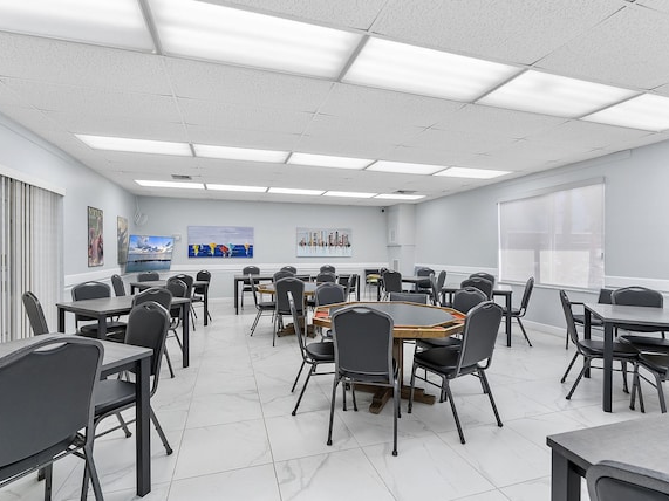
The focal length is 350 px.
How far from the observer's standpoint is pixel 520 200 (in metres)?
6.45

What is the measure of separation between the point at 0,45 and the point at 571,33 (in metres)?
3.62

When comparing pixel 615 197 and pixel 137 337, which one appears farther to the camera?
pixel 615 197

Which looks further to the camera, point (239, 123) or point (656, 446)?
point (239, 123)

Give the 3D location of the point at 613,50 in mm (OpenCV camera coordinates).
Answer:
(1869, -1341, 2386)

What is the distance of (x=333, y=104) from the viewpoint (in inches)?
127

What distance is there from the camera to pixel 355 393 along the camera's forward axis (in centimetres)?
320

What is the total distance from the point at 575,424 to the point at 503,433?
0.64 meters

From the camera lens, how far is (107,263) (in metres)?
6.26

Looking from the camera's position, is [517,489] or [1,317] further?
[1,317]

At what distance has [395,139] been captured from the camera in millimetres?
4262

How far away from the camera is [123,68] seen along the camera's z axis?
8.33 feet

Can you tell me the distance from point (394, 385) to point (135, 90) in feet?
10.1

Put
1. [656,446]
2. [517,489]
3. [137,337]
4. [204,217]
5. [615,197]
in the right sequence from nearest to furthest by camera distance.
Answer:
[656,446], [517,489], [137,337], [615,197], [204,217]

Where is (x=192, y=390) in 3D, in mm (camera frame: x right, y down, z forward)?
(-1340, 1321, 3290)

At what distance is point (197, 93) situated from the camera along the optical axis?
2.96 meters

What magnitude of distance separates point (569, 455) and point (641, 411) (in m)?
2.80

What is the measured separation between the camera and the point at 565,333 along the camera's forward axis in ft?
17.7

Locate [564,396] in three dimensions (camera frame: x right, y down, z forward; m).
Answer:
(2.07, 1.32, 3.21)

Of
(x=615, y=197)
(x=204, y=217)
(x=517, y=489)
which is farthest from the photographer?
(x=204, y=217)

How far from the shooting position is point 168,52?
7.72ft

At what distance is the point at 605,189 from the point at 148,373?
596 cm

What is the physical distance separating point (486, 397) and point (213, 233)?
7.65 metres
